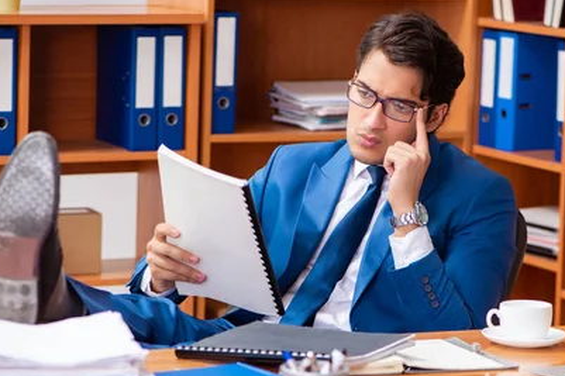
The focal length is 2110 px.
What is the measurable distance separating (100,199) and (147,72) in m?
1.63

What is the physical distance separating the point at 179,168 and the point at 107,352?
1.08 metres

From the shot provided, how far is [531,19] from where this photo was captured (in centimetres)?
634

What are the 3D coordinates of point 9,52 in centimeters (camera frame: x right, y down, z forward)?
(-73, -36, 564)

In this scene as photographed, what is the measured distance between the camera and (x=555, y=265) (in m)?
6.14

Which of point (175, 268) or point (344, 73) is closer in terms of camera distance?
point (175, 268)

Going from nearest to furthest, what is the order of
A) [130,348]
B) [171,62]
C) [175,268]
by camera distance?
[130,348], [175,268], [171,62]

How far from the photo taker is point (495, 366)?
326 cm

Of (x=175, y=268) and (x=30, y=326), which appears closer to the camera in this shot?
(x=30, y=326)

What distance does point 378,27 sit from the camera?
13.4 ft

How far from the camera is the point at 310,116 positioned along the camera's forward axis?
6.18 meters

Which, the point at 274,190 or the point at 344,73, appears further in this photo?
the point at 344,73

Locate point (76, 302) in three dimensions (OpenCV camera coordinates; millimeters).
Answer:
(-325, 180, 3338)

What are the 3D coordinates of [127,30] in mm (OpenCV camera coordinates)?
(-429, -437, 5868)

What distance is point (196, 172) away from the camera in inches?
143

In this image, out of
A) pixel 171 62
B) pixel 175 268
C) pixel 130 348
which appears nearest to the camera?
pixel 130 348

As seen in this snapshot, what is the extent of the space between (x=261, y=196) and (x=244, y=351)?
121 cm

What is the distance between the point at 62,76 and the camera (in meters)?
6.05

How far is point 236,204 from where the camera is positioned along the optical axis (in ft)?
11.8

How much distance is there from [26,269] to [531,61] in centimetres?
358

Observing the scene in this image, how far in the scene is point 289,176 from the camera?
4.31 metres

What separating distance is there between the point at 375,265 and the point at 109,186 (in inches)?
143

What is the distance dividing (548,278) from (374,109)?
8.66 feet
